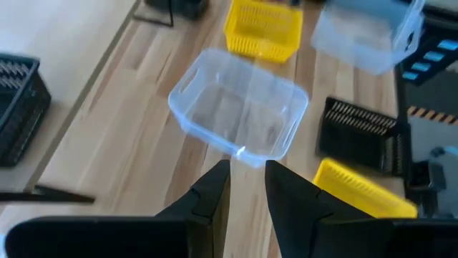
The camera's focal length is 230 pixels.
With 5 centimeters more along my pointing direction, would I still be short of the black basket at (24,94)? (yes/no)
yes
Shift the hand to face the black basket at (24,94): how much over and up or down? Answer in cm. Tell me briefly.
Approximately 20.2 centimeters to the left and 1.5 centimeters up.
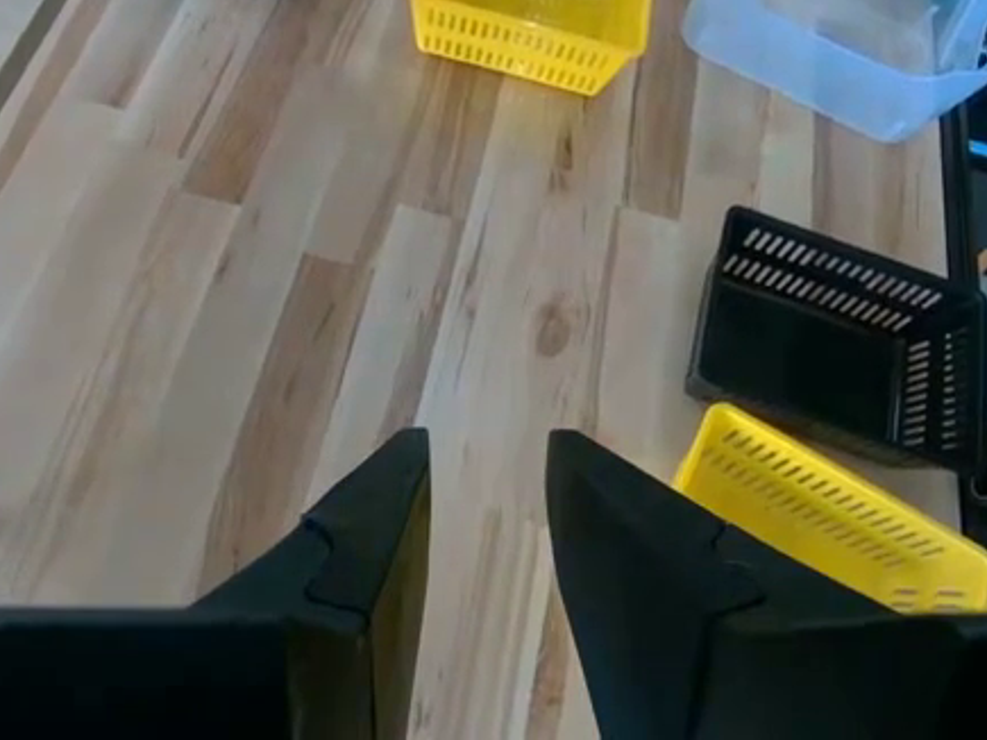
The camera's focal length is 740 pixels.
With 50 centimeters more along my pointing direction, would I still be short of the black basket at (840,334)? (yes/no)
no
